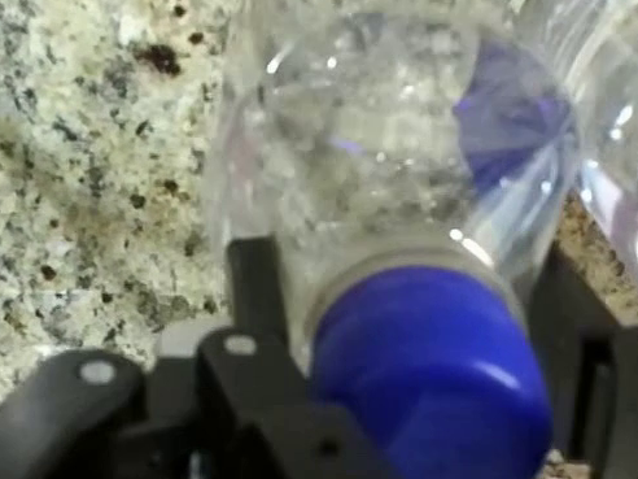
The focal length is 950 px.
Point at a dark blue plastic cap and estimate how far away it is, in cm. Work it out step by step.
Position in the image: (425, 364)
Opposite edges: (350, 288), (535, 474)
Span in pixels = sqrt((535 - 350)^2 + (474 - 288)^2) = 262 px
True span ≈ 3.4 cm
Distance = focal length * true span / span in pixels = 950 * 3.4 / 262 = 12.3 cm
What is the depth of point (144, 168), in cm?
30.0
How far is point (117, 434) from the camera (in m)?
0.11
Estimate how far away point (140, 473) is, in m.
0.12
